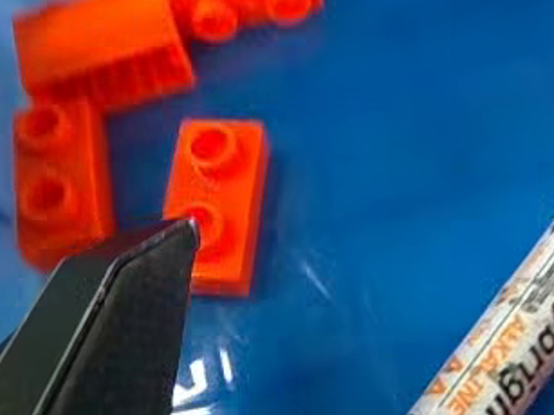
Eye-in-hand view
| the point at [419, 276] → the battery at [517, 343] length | 23 millimetres |
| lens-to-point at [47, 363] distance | 66 millimetres |
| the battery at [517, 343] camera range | 116 millimetres |
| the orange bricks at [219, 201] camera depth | 135 millimetres |
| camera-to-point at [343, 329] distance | 129 millimetres |
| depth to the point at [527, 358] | 115 millimetres |
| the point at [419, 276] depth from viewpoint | 132 millimetres |
